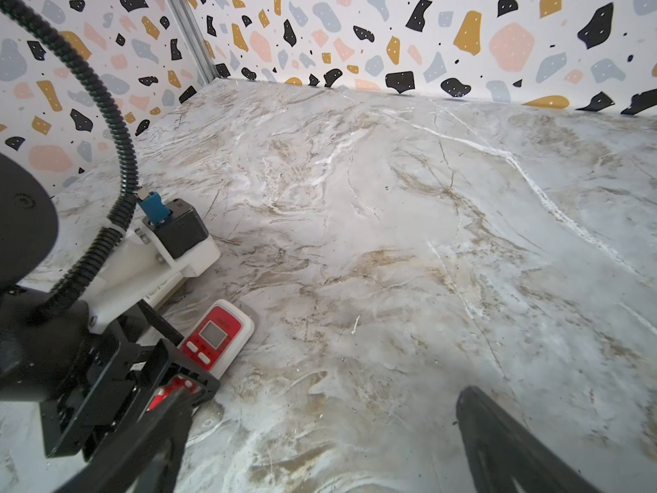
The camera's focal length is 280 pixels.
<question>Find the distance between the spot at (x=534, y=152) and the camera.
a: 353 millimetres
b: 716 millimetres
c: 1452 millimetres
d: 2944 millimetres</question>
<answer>a</answer>
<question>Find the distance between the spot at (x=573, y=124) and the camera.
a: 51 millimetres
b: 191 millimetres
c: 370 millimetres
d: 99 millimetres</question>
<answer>c</answer>
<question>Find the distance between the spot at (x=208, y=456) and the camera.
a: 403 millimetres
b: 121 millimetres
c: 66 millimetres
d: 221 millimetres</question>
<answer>d</answer>
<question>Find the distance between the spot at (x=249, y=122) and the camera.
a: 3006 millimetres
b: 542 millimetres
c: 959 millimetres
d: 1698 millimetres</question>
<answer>b</answer>
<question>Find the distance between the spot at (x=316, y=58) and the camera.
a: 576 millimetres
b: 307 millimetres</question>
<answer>a</answer>
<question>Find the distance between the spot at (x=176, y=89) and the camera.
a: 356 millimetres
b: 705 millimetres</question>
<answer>b</answer>
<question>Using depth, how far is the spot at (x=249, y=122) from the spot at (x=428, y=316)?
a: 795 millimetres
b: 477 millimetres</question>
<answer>b</answer>
